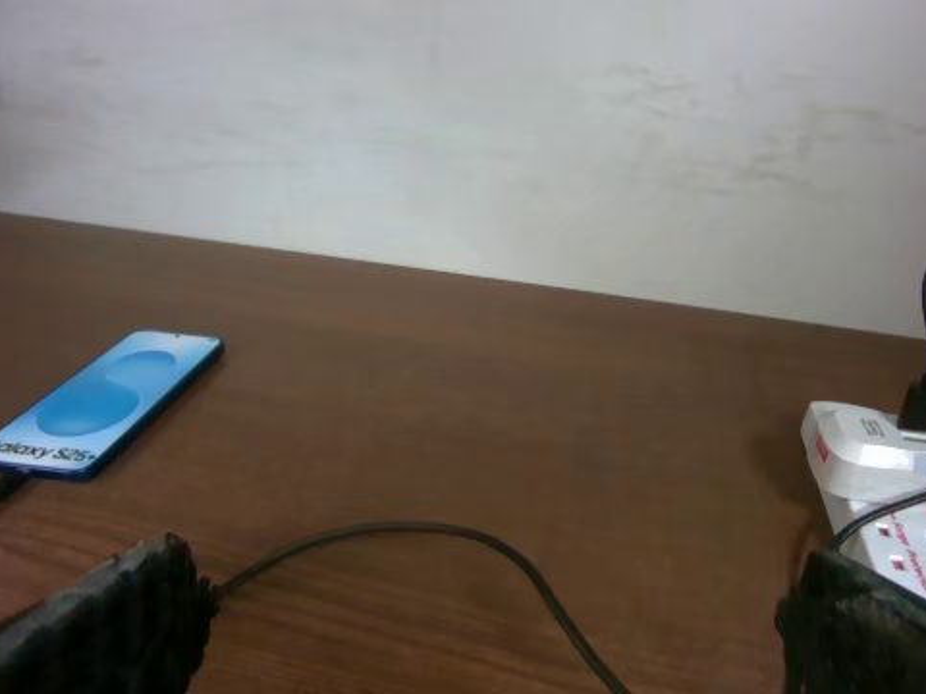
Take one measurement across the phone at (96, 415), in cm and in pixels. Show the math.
Actual span ≈ 15.4 cm
Endpoints: (21, 471), (205, 337)
Span in pixels = √((205 − 21)² + (471 − 337)²) = 228 px
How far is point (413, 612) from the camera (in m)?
0.289
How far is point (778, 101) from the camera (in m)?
0.519
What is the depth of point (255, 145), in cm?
62.2
